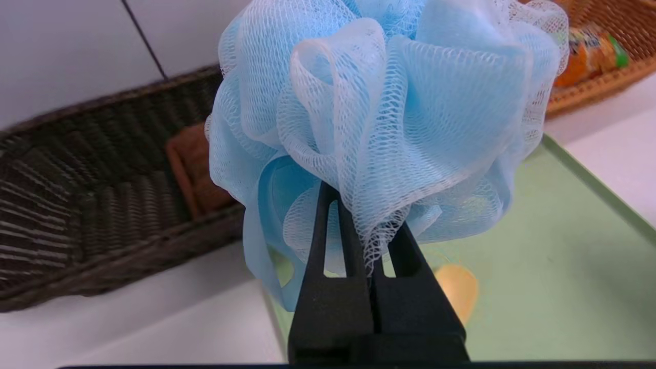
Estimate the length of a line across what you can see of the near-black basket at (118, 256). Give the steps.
Real size ≈ 18.7 cm
Edge pixels: (84, 102), (135, 280)
Size in the image = √((135 − 84)² + (280 − 102)²) = 185 px
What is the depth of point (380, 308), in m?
0.10
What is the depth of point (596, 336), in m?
0.29
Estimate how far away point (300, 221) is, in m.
0.17
